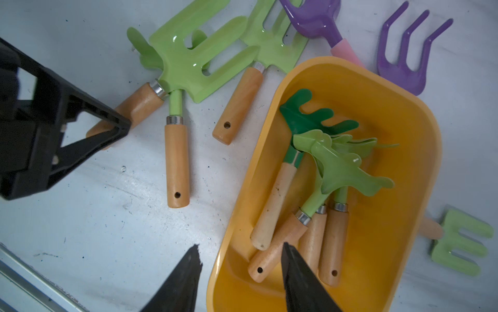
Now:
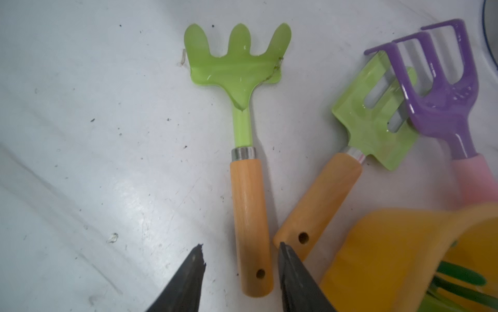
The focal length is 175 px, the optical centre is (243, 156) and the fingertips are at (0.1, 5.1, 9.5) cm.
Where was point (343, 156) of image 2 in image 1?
[250, 69]
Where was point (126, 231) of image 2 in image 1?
[130, 162]
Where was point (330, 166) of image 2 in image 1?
[243, 77]
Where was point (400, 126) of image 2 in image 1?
[294, 36]
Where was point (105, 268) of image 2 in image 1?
[125, 187]
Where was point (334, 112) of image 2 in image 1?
[243, 40]
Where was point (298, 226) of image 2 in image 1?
[223, 119]
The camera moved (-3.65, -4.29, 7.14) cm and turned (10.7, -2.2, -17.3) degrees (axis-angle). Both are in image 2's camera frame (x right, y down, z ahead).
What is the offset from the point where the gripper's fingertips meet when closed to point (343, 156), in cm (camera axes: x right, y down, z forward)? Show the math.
Same point in image 1: (250, 69)
Lens distortion: small
Corrected for the turn = (250, 69) rotated by (-10.7, 2.2, 17.3) degrees = (275, 112)
Disparity in x = 275 − 343 = -68 px
Pixels from centre = 275 − 243 = 32 px
Depth = (focal length × move right − pixels from centre × move ahead) ÷ disparity = (175 × (-3.65) − 32 × 7.14) ÷ (-68) = (-638.75 − 228.48) ÷ (-68) = -867.23 ÷ (-68) = 12.8 cm
Right of the camera = (x − centre x) × depth ÷ focal length = (343 − 243) × 12.8 ÷ 175 = 7.3 cm
Down from the camera = (y − centre y) × depth ÷ focal length = (156 − 156) × 12.8 ÷ 175 = 0.0 cm
Offset = (right, down, depth) − fingertips = (7.3, 0.0, 12.8) − (0.1, 5.1, 9.5) = (7.2, -5.1, 3.3) cm
Would closing now pinch that exact spot? no
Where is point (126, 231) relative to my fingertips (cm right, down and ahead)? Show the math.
Same point in image 1: (130, 162)
Lens distortion: small, but non-square pixels can throw off triangulation
Depth by eye ≈ 12.3 cm
Right of the camera ≈ -8.2 cm
Down from the camera ≈ 4.9 cm
Offset = (right, down, depth) − fingertips = (-8.2, 4.9, 12.3) − (0.1, 5.1, 9.5) = (-8.3, -0.2, 2.8) cm
Would closing now pinch that exact spot? no
